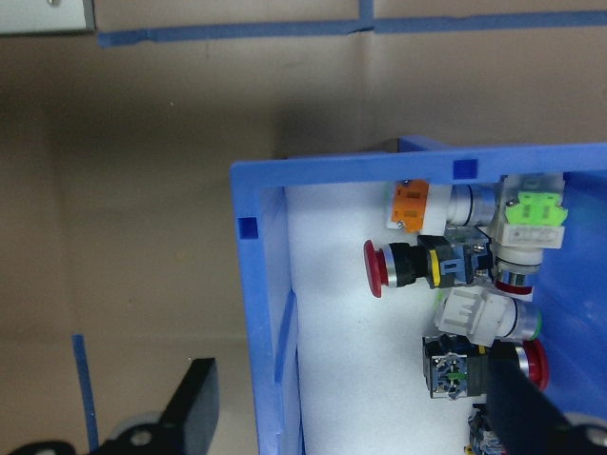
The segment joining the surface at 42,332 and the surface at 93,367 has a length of 5.1 centimeters.
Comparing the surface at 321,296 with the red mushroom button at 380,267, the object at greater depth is the surface at 321,296.
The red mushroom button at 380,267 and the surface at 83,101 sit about 24.6 centimeters from each other.
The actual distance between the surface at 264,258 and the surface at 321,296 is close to 13.3 centimeters.
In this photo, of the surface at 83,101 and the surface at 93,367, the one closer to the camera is the surface at 83,101.
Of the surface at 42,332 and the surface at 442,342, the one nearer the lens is the surface at 442,342.
